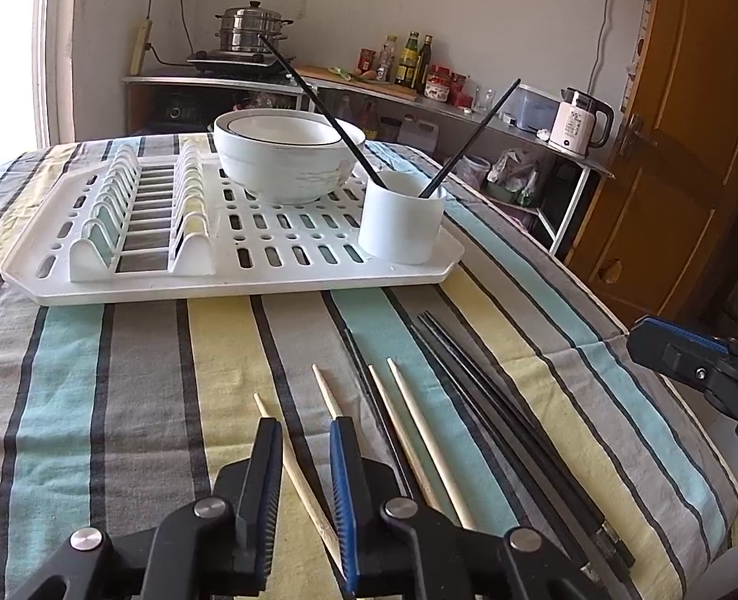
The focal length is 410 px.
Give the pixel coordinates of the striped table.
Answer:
(64, 391)

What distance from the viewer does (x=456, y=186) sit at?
60.5 cm

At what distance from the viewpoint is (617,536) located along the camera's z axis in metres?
0.180

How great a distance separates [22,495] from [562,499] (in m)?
0.291

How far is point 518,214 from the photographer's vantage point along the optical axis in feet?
5.538

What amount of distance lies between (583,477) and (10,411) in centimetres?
34.9

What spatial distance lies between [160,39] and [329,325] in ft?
5.599

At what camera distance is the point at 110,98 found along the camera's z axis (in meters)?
1.152

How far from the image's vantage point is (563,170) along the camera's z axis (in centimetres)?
157.5

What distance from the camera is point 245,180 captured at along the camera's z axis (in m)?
0.363

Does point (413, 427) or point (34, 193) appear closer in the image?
point (413, 427)

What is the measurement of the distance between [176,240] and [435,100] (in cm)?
144.2

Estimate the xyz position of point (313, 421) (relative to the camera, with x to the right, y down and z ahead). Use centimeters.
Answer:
(-2.9, 6.5, 21.0)

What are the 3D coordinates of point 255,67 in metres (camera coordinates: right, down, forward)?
(-0.362, -0.814, 1.204)

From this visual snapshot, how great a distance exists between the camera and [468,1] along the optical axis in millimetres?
1352

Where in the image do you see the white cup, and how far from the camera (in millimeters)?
[402,219], 319 millimeters

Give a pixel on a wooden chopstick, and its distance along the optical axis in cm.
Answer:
(298, 477), 17.9 cm

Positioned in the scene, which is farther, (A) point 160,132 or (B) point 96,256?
(A) point 160,132

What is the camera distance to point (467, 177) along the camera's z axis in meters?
1.607

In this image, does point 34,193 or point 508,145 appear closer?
point 34,193
